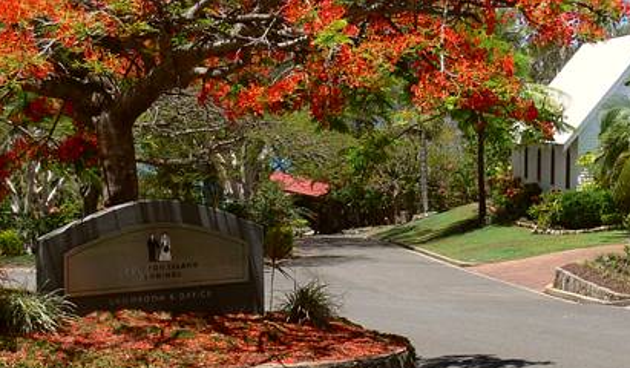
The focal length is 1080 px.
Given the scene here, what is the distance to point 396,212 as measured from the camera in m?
58.7

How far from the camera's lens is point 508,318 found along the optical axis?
20180 mm

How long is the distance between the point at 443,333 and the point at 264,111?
784cm

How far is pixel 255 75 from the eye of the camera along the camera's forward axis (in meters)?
12.9

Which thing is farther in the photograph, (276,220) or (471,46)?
(276,220)

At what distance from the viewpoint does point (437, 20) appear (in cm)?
1150

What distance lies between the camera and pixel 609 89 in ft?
138

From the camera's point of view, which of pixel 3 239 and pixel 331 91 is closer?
pixel 331 91

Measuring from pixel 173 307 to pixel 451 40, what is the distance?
13.3 feet

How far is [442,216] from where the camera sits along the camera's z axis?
51.4 meters

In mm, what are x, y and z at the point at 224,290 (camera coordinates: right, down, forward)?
(-994, 1176, 12019)

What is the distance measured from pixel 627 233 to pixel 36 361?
96.2ft

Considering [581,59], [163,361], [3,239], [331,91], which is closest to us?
[163,361]

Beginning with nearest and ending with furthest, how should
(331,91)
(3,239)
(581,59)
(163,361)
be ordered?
(163,361) → (331,91) → (3,239) → (581,59)

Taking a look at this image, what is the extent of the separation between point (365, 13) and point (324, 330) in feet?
11.0

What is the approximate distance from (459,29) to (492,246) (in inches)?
1063

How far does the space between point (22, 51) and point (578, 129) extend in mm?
34492

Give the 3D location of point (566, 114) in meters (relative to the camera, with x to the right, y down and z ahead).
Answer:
(10.34, -2.87, 43.64)

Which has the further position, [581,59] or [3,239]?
[581,59]

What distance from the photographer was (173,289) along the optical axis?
11.6 metres

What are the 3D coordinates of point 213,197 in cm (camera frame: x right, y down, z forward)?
(-408, 52, 4398)

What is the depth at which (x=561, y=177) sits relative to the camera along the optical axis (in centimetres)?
4380

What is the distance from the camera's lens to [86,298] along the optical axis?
36.2 feet
